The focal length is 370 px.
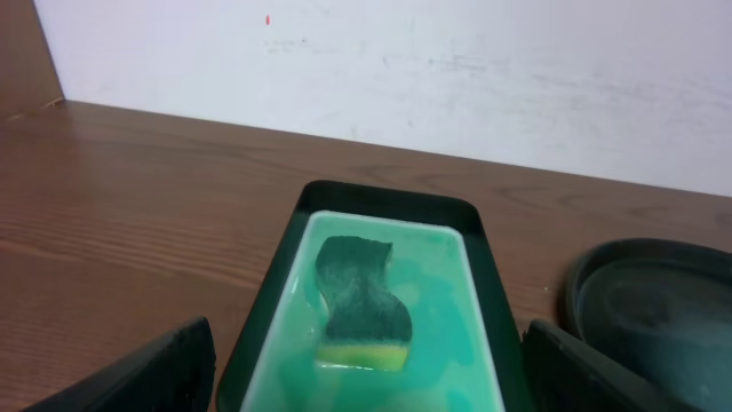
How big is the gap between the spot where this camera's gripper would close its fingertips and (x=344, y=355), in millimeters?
175

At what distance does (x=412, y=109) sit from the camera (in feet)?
1.876

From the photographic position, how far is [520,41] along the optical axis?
0.511 metres

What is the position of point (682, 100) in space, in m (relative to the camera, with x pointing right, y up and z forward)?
(0.456, 0.155, 0.534)

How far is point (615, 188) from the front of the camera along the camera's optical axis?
1.895 feet

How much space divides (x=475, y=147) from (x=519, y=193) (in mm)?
114

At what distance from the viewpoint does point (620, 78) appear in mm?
526

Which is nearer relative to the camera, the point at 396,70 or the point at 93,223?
the point at 93,223

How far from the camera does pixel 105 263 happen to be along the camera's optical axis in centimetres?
32.2

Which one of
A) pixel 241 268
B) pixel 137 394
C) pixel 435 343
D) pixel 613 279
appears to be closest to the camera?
pixel 137 394

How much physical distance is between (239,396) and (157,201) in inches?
10.37

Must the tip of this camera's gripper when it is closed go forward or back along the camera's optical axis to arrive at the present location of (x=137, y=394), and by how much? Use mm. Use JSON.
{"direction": "back", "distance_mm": 30}

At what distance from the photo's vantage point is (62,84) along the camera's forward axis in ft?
1.981

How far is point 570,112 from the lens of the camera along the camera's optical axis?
21.87 inches

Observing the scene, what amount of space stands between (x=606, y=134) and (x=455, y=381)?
493 millimetres

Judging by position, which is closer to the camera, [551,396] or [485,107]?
[551,396]

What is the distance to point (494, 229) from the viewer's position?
44.3 centimetres

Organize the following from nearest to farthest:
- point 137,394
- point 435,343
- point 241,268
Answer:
point 137,394 → point 435,343 → point 241,268

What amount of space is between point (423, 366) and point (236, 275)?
0.178 metres

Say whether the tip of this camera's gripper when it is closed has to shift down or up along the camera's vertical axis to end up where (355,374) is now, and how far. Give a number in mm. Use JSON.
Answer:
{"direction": "down", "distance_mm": 83}

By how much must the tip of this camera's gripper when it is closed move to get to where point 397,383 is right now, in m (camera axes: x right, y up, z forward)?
(0.021, -0.088, 0.160)

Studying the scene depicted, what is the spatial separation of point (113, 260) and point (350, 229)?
22.0 cm

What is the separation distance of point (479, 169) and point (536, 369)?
0.512m

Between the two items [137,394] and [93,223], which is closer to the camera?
[137,394]

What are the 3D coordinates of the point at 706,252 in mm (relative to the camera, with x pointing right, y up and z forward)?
(385, -52, 420)

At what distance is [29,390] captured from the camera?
22.7 cm

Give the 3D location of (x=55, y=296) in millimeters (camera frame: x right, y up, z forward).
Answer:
(-245, -71, 287)
